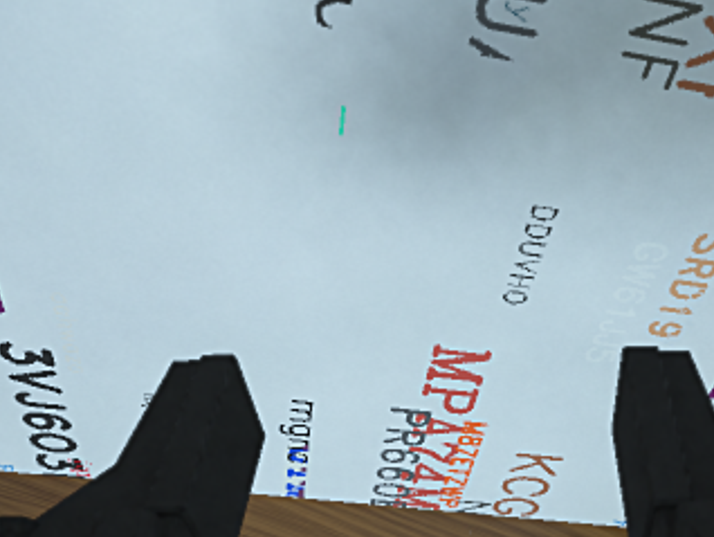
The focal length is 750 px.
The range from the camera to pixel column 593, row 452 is 21cm.
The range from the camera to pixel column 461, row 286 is 17cm.
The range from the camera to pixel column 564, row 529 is 24cm.
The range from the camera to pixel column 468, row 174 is 14cm.
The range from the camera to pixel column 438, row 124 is 14cm.
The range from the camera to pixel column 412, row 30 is 12cm.
